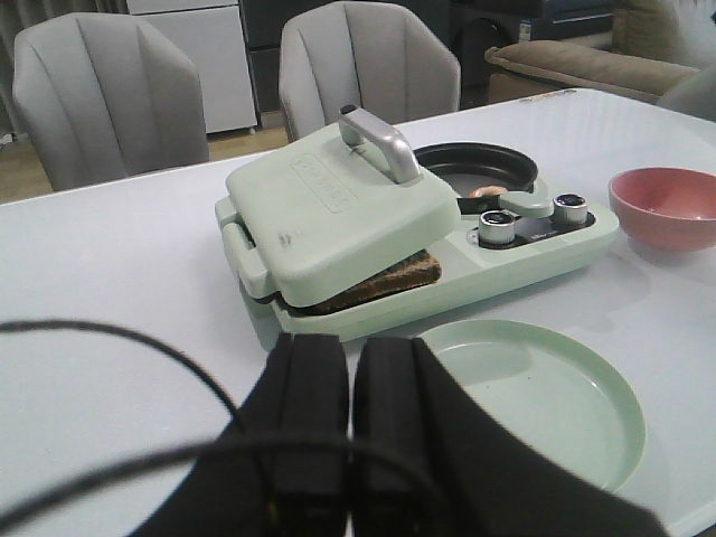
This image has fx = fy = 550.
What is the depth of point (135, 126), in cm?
164.6
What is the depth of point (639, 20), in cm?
173.1
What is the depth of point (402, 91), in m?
1.458
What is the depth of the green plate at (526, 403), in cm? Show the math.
Actual size ≈ 16.9 cm
Edge pixels: (452, 322), (642, 454)
Size in the image = √((642 − 452)² + (454 − 322)²) = 231 px
Distance from the camera = focal length × actual size ÷ size in the image = 550 × 16.9 ÷ 231 = 40.2 cm
